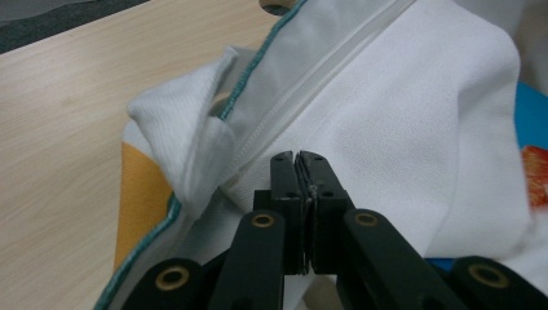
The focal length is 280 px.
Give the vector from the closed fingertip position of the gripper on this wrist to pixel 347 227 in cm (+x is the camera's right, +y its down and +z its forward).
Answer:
(0.8, 1.1, -4.4)

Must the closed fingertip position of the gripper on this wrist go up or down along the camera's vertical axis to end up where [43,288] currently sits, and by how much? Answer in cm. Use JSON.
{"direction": "down", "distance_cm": 7.6}

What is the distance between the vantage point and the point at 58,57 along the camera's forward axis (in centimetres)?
26.8

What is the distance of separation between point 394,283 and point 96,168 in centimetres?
23.2

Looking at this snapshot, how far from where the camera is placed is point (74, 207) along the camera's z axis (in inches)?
7.92

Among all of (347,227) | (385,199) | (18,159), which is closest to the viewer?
(347,227)

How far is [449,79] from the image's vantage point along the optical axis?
165 millimetres

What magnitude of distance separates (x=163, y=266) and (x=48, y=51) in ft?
1.033

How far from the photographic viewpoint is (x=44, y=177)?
20.9 centimetres

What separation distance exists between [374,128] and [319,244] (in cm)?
9.1

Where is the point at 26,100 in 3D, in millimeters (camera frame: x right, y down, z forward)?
(-214, -48, 240)

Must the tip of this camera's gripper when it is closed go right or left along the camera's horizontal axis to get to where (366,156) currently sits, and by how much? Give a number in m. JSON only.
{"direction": "right", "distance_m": 0.039}

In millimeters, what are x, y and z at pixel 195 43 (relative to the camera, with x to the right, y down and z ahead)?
(-83, -119, 296)

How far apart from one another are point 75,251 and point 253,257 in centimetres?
18.8

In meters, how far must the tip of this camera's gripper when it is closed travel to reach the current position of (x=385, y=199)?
0.060

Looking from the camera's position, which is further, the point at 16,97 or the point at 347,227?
the point at 16,97

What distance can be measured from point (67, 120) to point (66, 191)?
2.62 inches

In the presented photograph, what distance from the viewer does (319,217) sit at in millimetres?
79

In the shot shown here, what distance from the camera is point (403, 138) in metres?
0.148

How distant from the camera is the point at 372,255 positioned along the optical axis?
5.9 centimetres

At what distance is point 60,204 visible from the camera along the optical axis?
20.1 cm

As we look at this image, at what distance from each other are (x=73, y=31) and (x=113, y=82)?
8.7 centimetres

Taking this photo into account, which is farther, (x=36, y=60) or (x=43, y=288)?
(x=36, y=60)

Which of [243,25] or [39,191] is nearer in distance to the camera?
[39,191]

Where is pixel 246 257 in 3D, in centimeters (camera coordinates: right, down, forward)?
(-0.6, 2.1, 5.8)

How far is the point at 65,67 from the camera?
0.859ft

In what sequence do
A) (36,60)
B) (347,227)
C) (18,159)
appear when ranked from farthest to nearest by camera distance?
(36,60) > (18,159) > (347,227)
